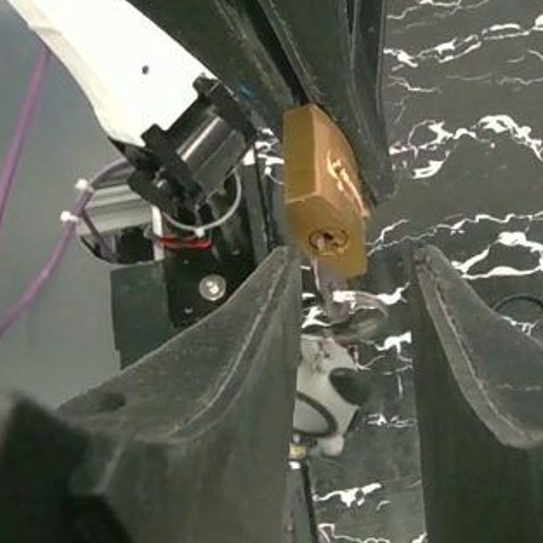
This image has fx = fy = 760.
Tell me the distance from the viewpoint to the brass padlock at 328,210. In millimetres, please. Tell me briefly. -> Close to 150 millimetres.
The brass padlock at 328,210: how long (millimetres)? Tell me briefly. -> Around 38 millimetres, longest side.
